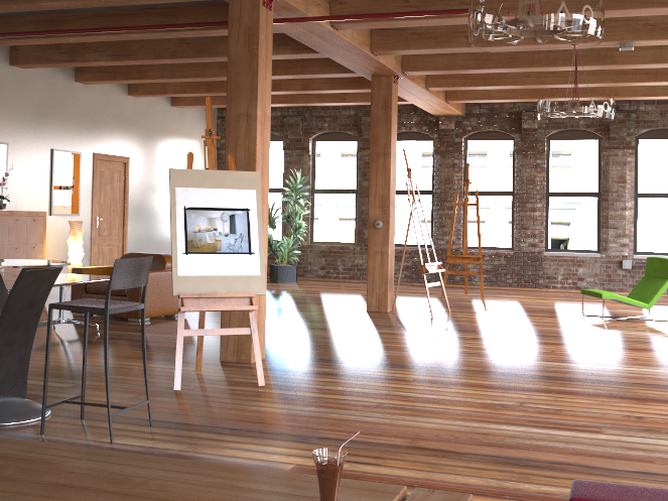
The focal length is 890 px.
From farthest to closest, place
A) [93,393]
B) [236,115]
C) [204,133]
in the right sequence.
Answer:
1. [204,133]
2. [236,115]
3. [93,393]

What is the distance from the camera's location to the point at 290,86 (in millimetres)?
13503

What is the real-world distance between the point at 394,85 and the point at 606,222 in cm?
569

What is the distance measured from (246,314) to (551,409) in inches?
105

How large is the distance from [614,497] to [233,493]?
2.99ft

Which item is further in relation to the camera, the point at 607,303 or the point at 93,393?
the point at 607,303

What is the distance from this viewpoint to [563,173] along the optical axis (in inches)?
619

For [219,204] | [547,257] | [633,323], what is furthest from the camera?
[547,257]

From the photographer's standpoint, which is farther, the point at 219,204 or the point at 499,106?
the point at 499,106

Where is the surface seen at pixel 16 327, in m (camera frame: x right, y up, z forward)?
(-1.89, -0.45, 5.33)

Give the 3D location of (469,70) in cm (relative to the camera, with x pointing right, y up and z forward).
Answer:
(171, 229, 1120)

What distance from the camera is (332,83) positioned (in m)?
13.3

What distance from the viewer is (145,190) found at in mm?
15076

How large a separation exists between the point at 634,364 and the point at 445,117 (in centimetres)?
876

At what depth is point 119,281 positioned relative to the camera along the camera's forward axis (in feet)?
16.0

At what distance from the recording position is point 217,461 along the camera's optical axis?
179 inches

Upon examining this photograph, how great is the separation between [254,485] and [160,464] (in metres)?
0.32

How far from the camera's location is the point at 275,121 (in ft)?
56.3

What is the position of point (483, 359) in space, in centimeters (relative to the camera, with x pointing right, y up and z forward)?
(132, -96, 798)

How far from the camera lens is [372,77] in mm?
11581

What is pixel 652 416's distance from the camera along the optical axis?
5.80 metres

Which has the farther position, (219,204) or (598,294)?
(598,294)

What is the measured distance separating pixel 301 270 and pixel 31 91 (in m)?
6.67
